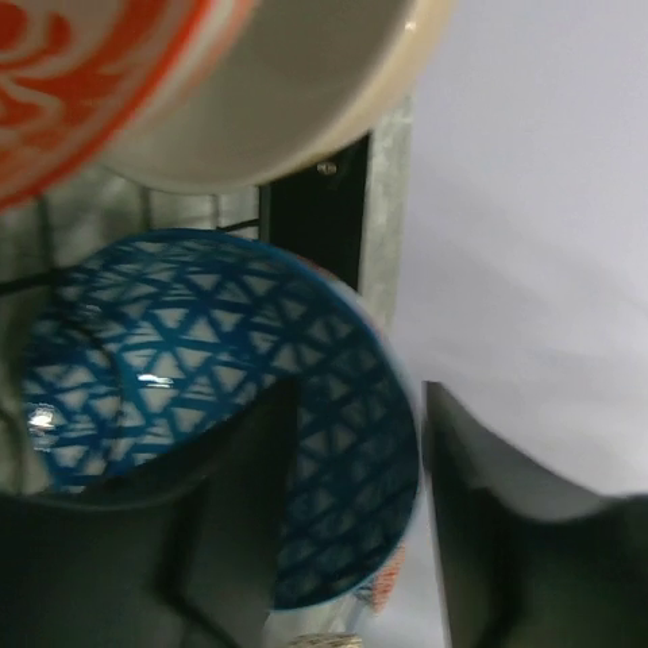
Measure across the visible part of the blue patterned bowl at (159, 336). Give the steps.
True size ~ 11.1 cm
Opposite edges: (49, 303), (414, 503)
Apparent size = sqrt((414 - 49)**2 + (503 - 303)**2) = 416 px
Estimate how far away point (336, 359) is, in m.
0.18
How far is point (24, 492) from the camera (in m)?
0.17
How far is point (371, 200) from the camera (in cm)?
42.2
